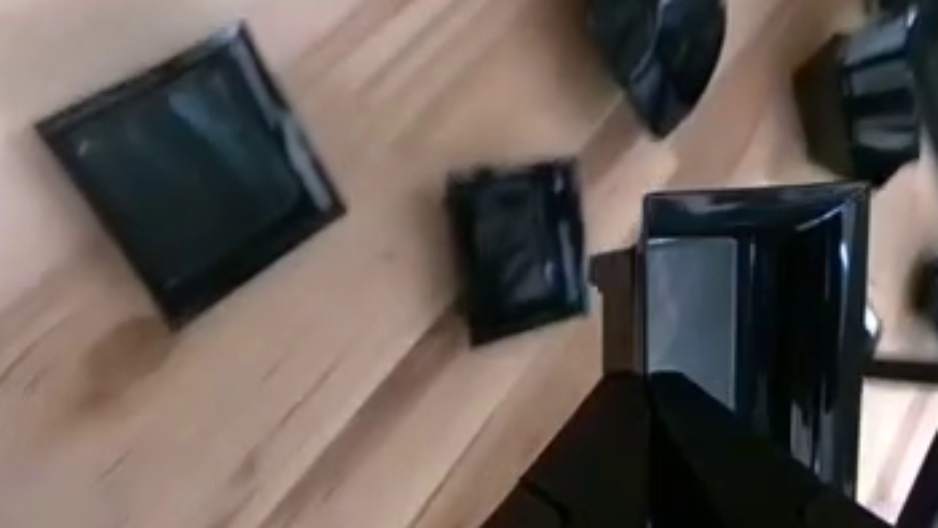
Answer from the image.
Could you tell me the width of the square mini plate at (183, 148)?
0.058 m.
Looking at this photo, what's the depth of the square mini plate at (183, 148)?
0.233 m.
